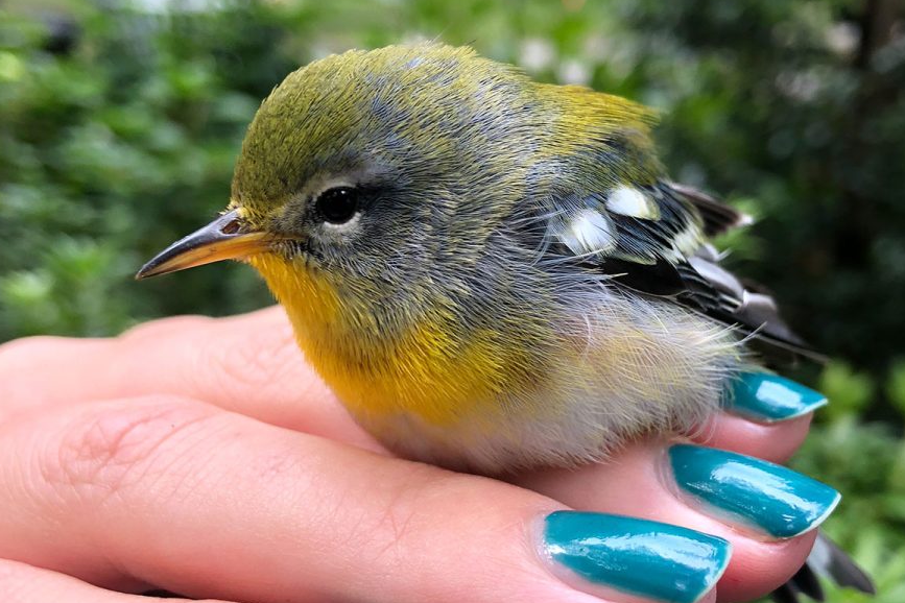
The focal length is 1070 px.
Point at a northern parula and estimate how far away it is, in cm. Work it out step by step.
Location: (485, 257)
Edge pixels: (240, 155), (828, 551)
Span in pixels = √((828 − 240)² + (551 − 155)²) = 709 px
Actual span ≈ 6.2 cm
Depth = focal length × actual span ÷ span in pixels = 1070 × 6.2 ÷ 709 = 9.4 cm
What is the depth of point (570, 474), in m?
0.10
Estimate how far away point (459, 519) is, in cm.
9.0
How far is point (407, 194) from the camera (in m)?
0.09
